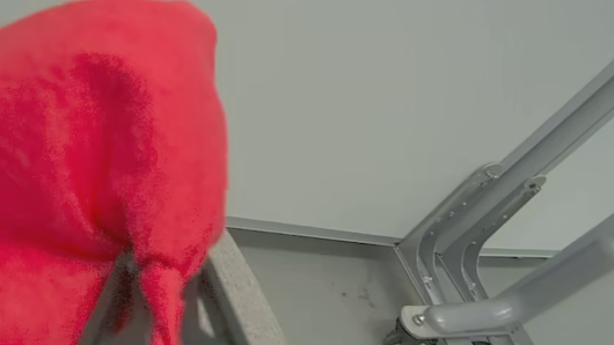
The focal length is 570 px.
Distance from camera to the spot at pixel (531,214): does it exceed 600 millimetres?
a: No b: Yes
b

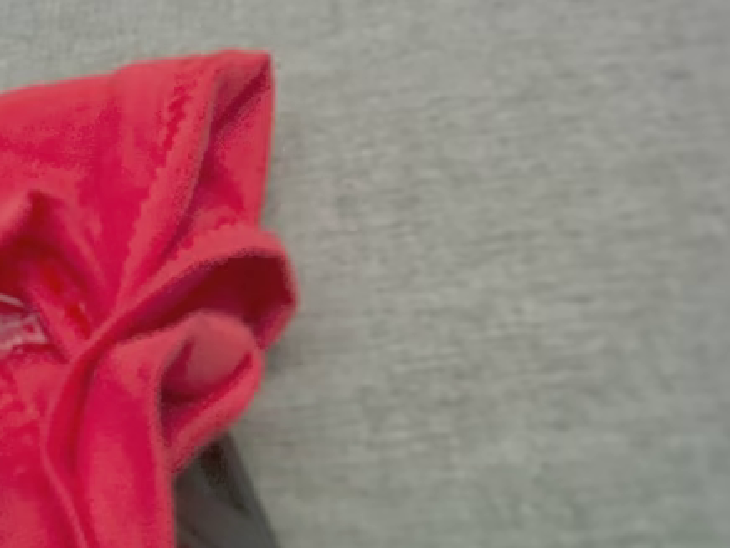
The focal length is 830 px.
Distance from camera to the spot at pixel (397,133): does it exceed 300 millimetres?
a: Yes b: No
b

